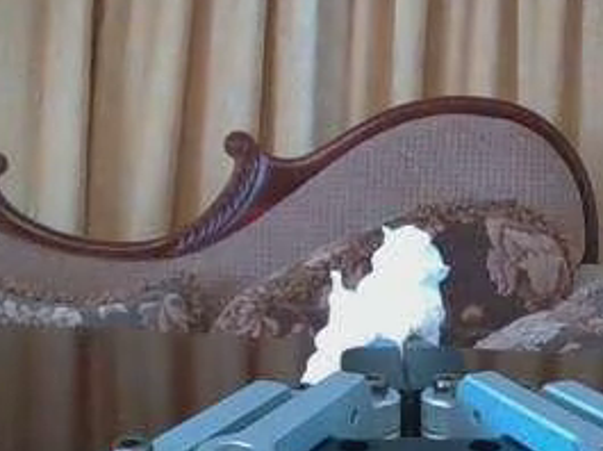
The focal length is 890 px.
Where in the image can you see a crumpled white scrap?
[383,294]

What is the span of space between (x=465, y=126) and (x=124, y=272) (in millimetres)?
812

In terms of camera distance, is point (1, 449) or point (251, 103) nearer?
point (1, 449)

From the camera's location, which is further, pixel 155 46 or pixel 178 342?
pixel 155 46

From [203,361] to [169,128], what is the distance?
6.036ft

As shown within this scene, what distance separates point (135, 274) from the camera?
6.419 feet

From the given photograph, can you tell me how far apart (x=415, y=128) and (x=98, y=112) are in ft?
3.291

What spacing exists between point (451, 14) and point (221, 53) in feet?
2.182

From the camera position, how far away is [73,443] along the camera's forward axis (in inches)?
22.19

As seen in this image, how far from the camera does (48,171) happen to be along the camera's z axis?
2542 millimetres

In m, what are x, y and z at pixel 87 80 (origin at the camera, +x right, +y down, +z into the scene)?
(-0.592, -0.406, 2.493)

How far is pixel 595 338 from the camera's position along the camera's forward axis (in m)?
1.385

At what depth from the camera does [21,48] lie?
2531mm

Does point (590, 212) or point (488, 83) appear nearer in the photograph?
point (590, 212)

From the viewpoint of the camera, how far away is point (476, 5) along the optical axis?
2.491m

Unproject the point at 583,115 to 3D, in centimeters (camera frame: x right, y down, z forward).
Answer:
(80.9, -31.7, 249.1)

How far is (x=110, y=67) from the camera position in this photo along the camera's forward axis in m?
2.529

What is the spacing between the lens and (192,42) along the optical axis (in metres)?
2.506
